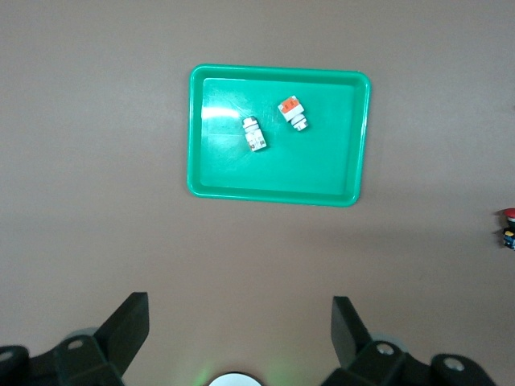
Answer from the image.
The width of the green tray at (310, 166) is 337 millimeters.
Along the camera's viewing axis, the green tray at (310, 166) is 624 millimeters out.
